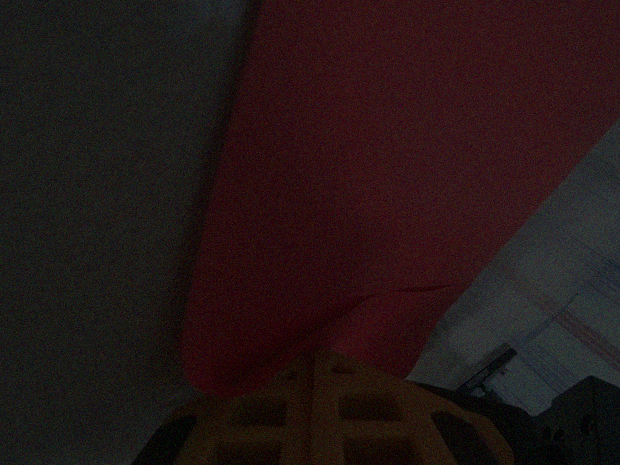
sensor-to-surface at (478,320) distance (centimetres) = 21.0
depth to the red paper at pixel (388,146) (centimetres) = 6.0
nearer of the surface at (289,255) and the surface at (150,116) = surface at (150,116)
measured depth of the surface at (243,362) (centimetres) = 7.0
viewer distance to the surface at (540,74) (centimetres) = 7.2
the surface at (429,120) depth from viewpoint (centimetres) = 6.2
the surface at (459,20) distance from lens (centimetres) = 5.1
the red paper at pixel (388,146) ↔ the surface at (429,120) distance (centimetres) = 0.9
